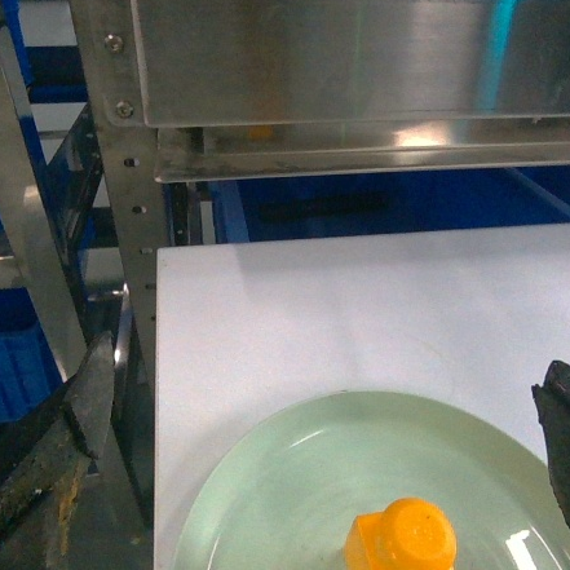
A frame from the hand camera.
Relative to the gripper, how far over to the left or right is the metal rack @ (5, 182)?

left: 21.0 centimetres

How much does the wrist need to advance for the fingertips to be even with the metal rack @ (5, 182)?

30.1 centimetres

